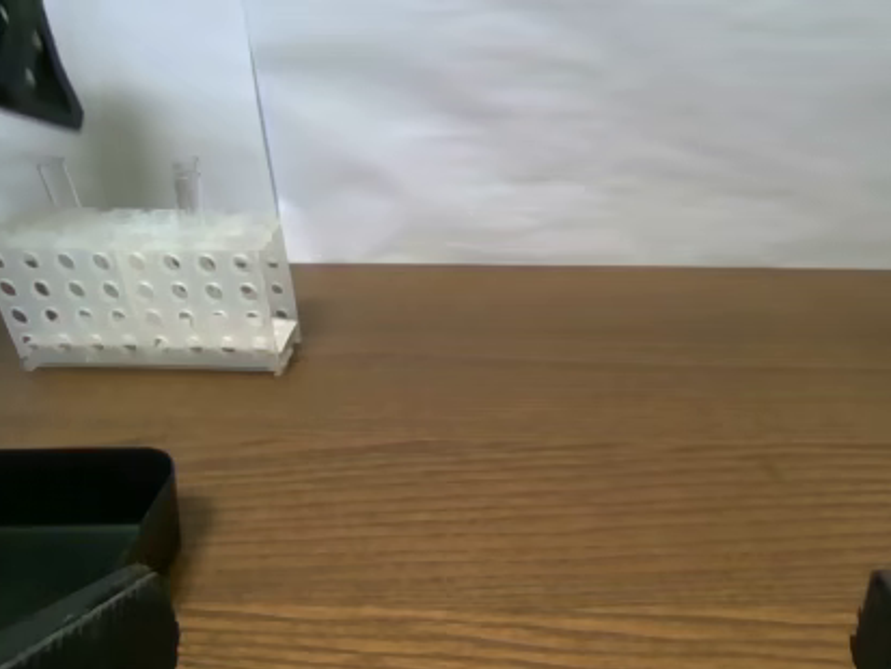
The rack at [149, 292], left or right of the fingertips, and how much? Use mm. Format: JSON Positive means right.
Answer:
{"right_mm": -236}
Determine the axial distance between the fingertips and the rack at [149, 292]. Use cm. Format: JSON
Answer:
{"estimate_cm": 34.5}
